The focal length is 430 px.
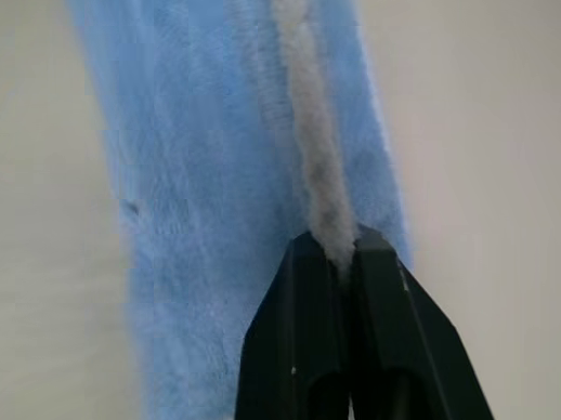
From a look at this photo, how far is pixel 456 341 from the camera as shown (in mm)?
63

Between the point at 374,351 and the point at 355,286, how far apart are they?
1.2cm

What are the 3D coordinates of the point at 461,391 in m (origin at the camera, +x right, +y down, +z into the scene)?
(0.025, 0.025, 0.057)

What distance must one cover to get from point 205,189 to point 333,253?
0.144 ft

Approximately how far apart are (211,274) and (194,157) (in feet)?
0.097

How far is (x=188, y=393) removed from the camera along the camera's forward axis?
0.325ft

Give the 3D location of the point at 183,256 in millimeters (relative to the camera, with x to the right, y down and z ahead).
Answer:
(-23, 11, 104)

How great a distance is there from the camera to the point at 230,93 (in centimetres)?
10.8

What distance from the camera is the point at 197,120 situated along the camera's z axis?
0.109 metres

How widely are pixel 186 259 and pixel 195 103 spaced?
0.039m

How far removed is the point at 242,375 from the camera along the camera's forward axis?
60mm

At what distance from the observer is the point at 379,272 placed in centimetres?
7.0

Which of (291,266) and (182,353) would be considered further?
(182,353)

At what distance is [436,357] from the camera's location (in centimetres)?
6.0

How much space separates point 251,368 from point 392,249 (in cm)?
3.1

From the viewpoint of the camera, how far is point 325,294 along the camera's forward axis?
6.7cm

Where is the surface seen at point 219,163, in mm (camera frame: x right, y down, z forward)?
(-15, -11, 107)

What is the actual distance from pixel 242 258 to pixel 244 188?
0.056 ft

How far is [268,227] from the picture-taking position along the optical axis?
0.340 ft
